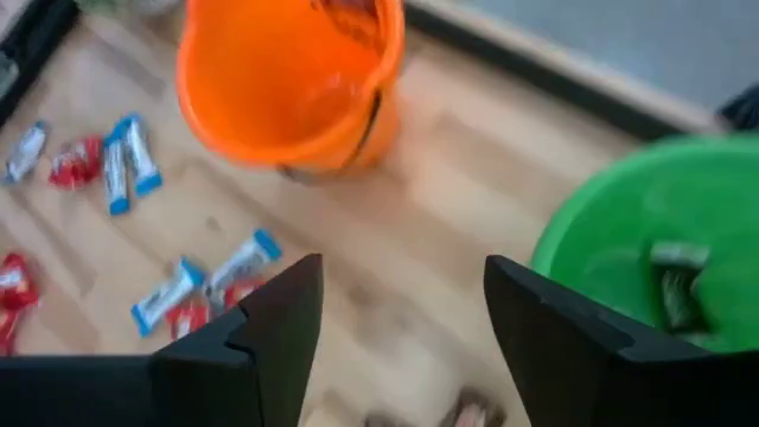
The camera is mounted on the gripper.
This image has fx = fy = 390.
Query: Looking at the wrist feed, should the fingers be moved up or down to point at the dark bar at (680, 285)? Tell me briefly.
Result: Down in the wrist-cam view.
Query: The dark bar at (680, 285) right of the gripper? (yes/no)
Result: yes
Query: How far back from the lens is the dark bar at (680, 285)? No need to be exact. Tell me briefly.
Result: 11 inches.
